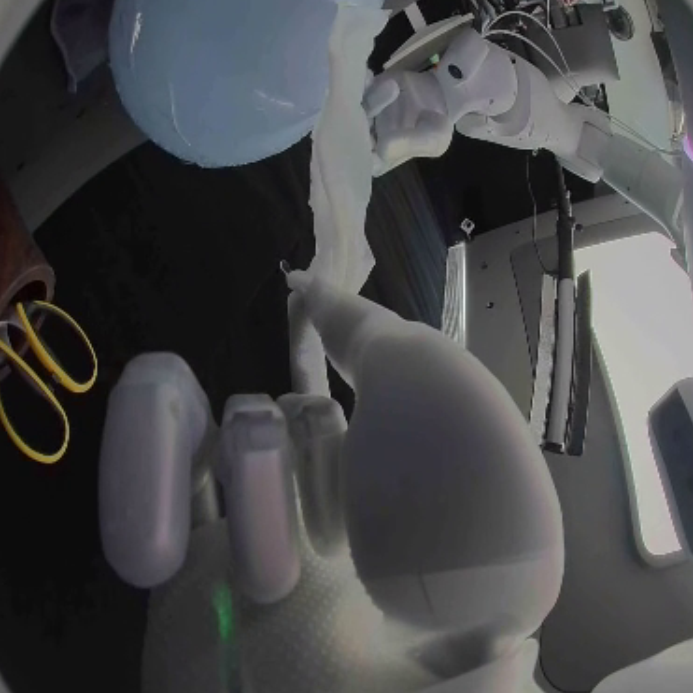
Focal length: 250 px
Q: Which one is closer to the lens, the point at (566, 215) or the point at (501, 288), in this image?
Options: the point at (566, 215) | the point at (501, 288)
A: the point at (566, 215)
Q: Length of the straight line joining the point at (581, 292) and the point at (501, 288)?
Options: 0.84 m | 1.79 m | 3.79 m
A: 1.79 m
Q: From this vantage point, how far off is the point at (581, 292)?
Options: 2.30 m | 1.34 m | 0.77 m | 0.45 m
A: 0.45 m
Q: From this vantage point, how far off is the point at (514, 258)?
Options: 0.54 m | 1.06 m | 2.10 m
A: 2.10 m
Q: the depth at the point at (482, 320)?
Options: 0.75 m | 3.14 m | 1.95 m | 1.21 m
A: 1.95 m
